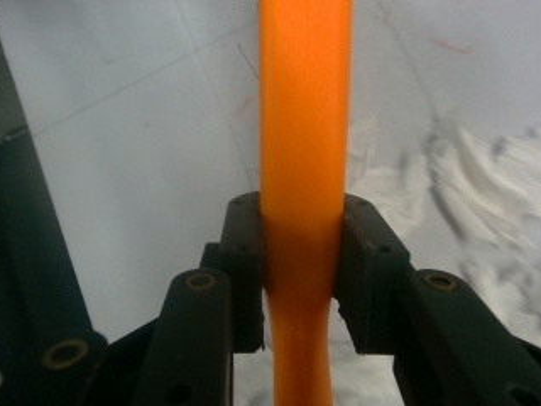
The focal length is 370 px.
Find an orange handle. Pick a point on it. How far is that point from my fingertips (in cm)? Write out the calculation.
Where the fingertips would meet: pixel (293, 231), depth ≈ 11.2 cm
Orange handle: pixel (303, 24), depth ≈ 8.1 cm
Ahead = object depth - fingertip depth = 8.1 - 11.2 = -3.1 cm
Right of the fingertips ≈ 0.0 cm
Down from the fingertips ≈ -4.8 cm
Total distance = √(ahead² + right² + down²) = √((-3.1)² + 0.0² + (-4.8)²) = 5.7 cm
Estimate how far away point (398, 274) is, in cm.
7.6
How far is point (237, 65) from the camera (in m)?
0.19
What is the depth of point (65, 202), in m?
0.20
